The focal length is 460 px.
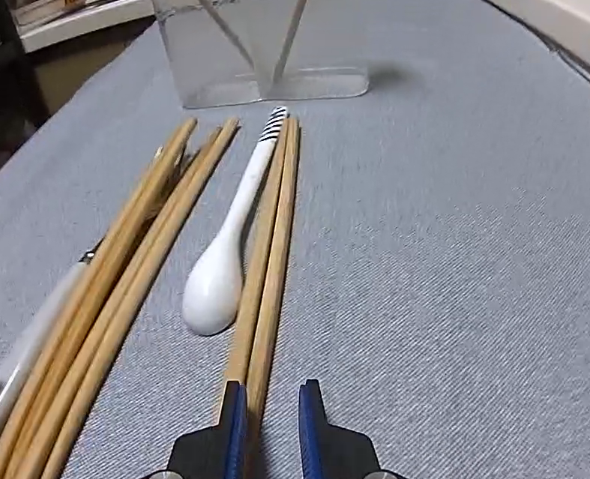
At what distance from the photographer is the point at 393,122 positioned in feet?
0.89

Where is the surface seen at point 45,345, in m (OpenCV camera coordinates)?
(-0.096, 0.039, 0.155)

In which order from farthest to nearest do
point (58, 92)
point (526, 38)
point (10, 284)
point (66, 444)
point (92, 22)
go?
1. point (58, 92)
2. point (92, 22)
3. point (526, 38)
4. point (10, 284)
5. point (66, 444)

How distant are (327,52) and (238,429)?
0.887 feet

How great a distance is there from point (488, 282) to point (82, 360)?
0.497 feet

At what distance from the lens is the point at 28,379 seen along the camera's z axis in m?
0.14

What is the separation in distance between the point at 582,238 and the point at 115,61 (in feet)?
1.83

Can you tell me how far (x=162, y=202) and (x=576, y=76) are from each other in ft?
1.08

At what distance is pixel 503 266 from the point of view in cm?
16.5

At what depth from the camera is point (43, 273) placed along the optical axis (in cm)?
20.0

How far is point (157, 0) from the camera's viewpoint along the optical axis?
28.7 cm

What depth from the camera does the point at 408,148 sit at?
0.794 ft

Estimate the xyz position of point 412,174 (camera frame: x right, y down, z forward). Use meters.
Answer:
(0.058, -0.033, 0.221)

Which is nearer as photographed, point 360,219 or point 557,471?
point 557,471

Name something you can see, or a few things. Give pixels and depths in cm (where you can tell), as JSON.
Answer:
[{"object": "white ceramic spoon", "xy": [227, 260], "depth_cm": 17.1}, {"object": "white-handled fork", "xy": [25, 357], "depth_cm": 14.8}, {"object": "clear plastic container", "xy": [257, 13]}]

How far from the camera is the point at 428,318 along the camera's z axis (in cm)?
15.1

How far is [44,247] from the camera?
218 millimetres

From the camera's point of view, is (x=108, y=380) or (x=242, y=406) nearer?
(x=242, y=406)
